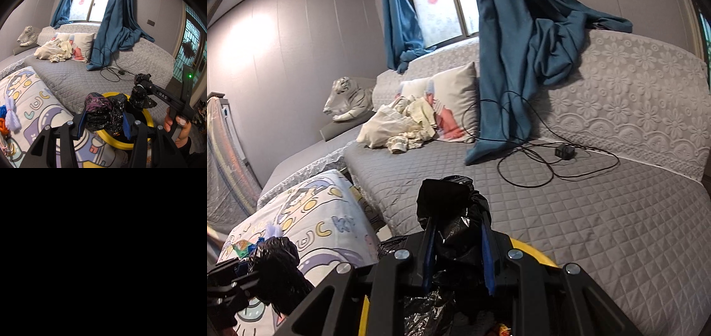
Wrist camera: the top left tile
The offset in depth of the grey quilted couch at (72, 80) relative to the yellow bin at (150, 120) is 256 millimeters.
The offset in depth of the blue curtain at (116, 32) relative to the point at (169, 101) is 630 millimeters.
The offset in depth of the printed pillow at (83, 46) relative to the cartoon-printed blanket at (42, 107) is 603 millimeters.
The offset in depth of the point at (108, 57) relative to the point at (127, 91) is 248 millimeters.
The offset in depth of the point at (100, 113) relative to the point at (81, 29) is -805 millimeters.
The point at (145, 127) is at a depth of 64 millimeters.
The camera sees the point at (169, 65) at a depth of 696 millimeters.
